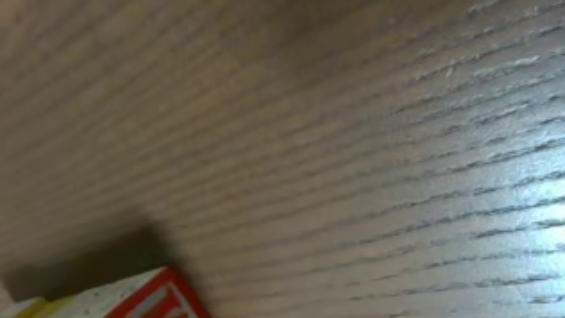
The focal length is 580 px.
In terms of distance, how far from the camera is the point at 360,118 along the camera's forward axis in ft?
0.391

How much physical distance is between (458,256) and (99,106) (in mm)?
105

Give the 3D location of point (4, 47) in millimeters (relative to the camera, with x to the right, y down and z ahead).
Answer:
(-79, -32, 180)

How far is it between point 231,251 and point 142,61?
54mm

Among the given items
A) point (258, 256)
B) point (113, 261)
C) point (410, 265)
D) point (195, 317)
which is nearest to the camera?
point (410, 265)

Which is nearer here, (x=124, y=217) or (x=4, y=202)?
(x=124, y=217)

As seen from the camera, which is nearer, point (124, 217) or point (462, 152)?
point (462, 152)

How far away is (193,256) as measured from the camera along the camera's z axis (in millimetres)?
173

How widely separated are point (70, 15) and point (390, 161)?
9.2 centimetres

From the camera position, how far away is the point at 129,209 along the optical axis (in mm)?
181

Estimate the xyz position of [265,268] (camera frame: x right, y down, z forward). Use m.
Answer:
(-0.004, 0.030, 0.157)

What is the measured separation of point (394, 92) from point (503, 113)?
0.070 feet

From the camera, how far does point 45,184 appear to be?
0.201 metres

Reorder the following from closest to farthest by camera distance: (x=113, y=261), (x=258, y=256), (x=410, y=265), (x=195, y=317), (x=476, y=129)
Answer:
1. (x=476, y=129)
2. (x=410, y=265)
3. (x=258, y=256)
4. (x=195, y=317)
5. (x=113, y=261)

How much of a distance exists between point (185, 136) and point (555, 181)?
0.090m

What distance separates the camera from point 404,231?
125 mm

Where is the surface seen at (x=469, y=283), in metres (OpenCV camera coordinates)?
(0.040, 0.027, 0.120)

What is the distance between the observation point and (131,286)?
17.7 centimetres

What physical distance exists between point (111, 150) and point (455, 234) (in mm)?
102

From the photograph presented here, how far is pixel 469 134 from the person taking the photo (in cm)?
10.6

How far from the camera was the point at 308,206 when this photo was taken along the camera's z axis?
138mm

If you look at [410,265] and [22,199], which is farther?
[22,199]

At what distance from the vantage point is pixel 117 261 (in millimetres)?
198
